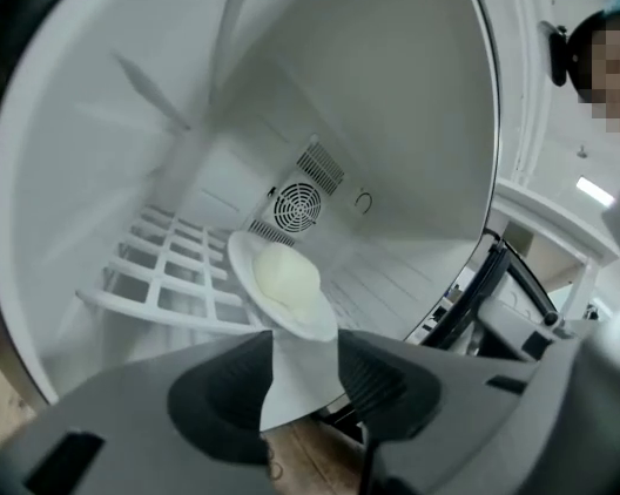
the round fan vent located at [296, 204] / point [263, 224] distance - 0.06 m
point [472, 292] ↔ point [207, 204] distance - 0.41 m
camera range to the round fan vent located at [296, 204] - 0.26 m
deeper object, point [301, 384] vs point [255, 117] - Point [301, 384]
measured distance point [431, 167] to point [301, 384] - 0.42 m
